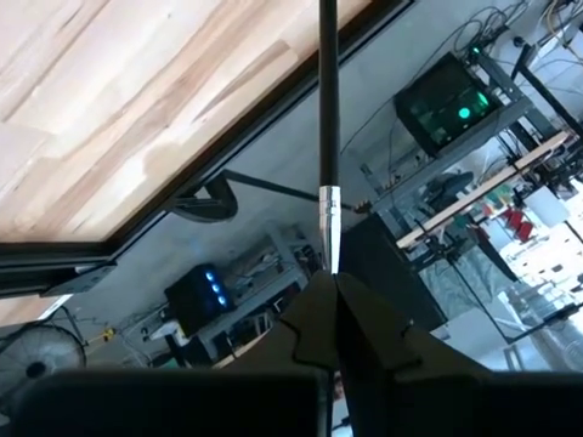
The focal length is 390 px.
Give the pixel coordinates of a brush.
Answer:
(327, 145)

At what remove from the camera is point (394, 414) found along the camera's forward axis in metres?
0.06

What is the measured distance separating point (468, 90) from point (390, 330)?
279.4cm

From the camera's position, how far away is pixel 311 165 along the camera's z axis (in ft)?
9.17

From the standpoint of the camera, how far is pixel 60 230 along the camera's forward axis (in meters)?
0.39

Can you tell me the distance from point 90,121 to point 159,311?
12.120 ft

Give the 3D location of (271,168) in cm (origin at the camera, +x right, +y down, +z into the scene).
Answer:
(-12.5, -31.6, 249.2)

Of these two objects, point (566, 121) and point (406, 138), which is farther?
point (406, 138)

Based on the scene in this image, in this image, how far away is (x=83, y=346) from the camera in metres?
2.54

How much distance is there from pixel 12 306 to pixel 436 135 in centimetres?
253.9

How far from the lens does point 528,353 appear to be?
11.401 feet

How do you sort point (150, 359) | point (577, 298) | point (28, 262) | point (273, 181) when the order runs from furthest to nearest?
point (150, 359), point (577, 298), point (273, 181), point (28, 262)

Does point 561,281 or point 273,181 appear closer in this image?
point 273,181

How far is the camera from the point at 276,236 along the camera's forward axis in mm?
3383

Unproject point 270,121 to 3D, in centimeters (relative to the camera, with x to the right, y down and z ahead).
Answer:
(-2.2, -9.9, 40.6)

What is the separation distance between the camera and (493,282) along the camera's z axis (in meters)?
3.50

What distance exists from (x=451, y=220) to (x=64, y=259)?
9.700ft

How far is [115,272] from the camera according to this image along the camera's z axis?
2587 millimetres
